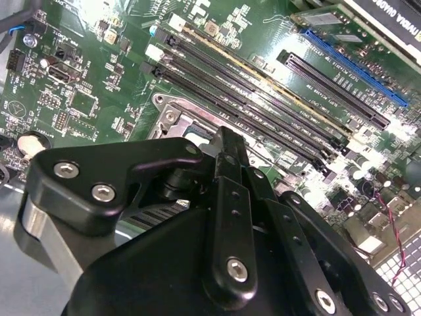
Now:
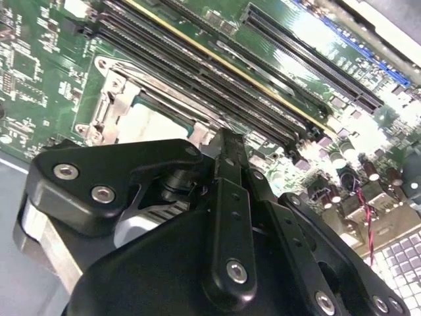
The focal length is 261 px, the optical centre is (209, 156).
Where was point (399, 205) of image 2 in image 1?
[409, 207]
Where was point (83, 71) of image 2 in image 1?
[139, 107]
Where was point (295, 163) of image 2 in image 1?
[326, 176]
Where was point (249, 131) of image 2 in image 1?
[282, 153]
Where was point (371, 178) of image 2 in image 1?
[385, 184]
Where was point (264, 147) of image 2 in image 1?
[294, 166]
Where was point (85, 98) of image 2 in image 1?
[136, 131]
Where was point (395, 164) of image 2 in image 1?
[400, 172]
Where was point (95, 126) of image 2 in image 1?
hidden
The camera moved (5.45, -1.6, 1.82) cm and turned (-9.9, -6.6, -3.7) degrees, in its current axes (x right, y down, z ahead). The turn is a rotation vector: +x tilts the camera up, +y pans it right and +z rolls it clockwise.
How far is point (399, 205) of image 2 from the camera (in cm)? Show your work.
In image 1: (409, 207)
Lens distortion: small
With the camera's turn undone = (409, 207) rotated by (9.9, 6.6, 3.7) degrees = (453, 179)
Disparity in x = 453 - 399 = 54 px
Pixels from centre = 453 - 209 = 244 px
Depth = (focal length * move right - pixels from centre * move ahead) / disparity = (261 * 5.45 - 244 * 1.82) / 54 = (1422.45 - 444.08) / 54 = 978.37 / 54 = 18.1 cm
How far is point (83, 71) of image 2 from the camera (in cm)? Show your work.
In image 1: (139, 107)
Lens distortion: small
With the camera's turn undone = (139, 107) rotated by (9.9, 6.6, 3.7) degrees = (173, 56)
Disparity in x = 173 - 83 = 90 px
Pixels from centre = 173 - 209 = -36 px
Depth = (focal length * move right - pixels from centre * move ahead) / disparity = (261 * 5.45 - (-36) * 1.82) / 90 = (1422.45 - (-65.52)) / 90 = 1487.97 / 90 = 16.5 cm
